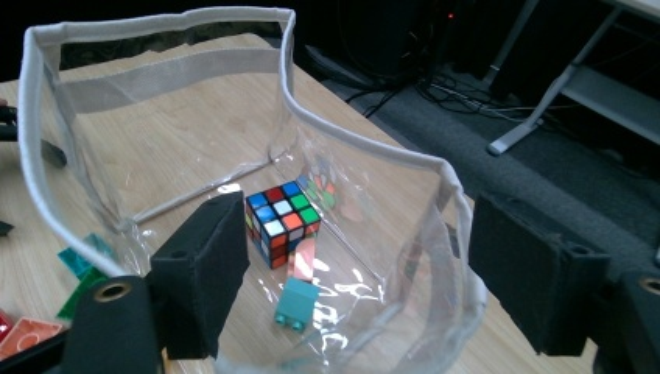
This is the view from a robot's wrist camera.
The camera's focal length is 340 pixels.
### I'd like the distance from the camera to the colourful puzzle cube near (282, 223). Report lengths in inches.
12.6

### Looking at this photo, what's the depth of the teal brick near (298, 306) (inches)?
11.9

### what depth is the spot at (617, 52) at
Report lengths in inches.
59.1

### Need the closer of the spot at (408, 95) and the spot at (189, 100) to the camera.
spot at (189, 100)

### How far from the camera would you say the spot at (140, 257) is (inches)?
13.1

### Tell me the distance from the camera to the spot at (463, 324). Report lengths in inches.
5.7

